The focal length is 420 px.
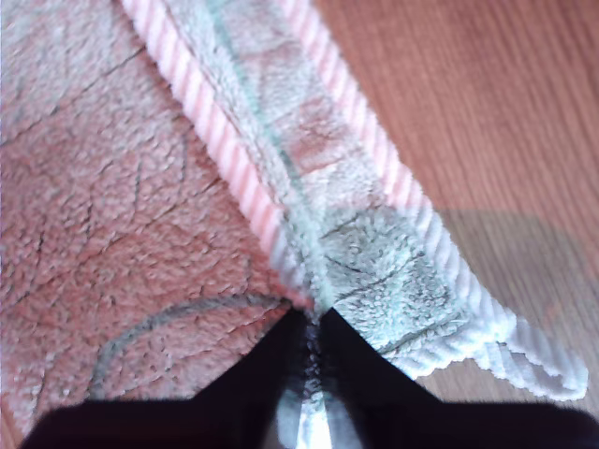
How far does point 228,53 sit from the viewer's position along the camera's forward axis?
13.1 cm

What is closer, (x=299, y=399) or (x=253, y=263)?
(x=299, y=399)

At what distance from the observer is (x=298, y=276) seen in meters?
0.129

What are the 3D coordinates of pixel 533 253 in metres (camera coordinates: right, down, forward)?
(0.077, 0.009, 0.143)

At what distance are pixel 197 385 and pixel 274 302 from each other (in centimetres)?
3.9

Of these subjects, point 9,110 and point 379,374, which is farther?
point 9,110

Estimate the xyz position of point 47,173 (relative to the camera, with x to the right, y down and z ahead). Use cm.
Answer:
(-8.2, -1.7, 13.6)

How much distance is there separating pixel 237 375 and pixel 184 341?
6.1 cm

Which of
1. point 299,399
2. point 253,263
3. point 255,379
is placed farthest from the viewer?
point 253,263

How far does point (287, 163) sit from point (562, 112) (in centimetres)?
9.1

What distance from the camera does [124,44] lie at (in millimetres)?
131

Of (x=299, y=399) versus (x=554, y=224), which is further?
(x=554, y=224)

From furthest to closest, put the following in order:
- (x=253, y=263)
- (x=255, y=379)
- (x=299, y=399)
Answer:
(x=253, y=263) → (x=299, y=399) → (x=255, y=379)

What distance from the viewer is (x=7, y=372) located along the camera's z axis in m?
0.140

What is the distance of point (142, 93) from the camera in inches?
5.19

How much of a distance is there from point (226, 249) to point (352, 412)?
0.071 m

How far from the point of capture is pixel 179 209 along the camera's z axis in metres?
0.137

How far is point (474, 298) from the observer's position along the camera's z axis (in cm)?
14.2

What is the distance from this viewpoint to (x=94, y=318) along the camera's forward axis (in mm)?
140

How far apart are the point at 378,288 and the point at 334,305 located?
0.016 m

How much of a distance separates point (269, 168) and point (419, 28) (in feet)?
0.217

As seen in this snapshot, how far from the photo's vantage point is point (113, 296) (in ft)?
0.460

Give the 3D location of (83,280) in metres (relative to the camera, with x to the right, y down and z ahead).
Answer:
(-0.073, 0.017, 0.139)
